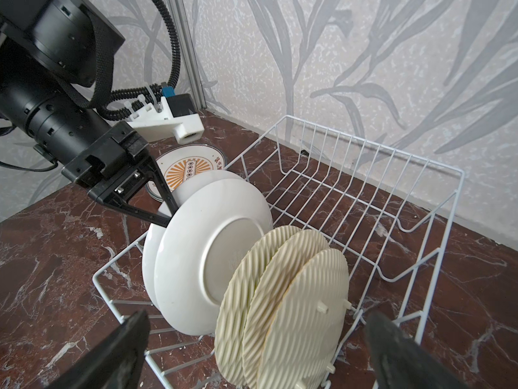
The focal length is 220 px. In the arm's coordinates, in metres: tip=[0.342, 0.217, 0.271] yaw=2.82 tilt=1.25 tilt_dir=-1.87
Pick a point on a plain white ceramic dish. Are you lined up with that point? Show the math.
Plain white ceramic dish: pixel (222, 220)
Going straight down, the gripper lands at: (267, 373)
Offset right in the picture ≈ -0.049 m
Offset up in the picture ≈ 0.135 m
Picture right, in the arm's axes = (cos(yaw), sin(yaw)) = (cos(2.82), sin(2.82)) = (-0.949, 0.316)
Picture up, in the arm's axes = (-sin(yaw), cos(yaw)) = (-0.316, -0.949)
Move = offset right × picture right + offset up × picture up = -0.049 × (-0.949, 0.316) + 0.135 × (-0.316, -0.949) = (0.004, -0.144) m
Goal = tip + move = (0.342, 0.217) + (0.004, -0.144) = (0.346, 0.073) m
Length of the move = √(0.004² + (-0.144)²) = 0.144 m
Lined up (within 0.02 m)? 0.144 ≥ 0.02, so no
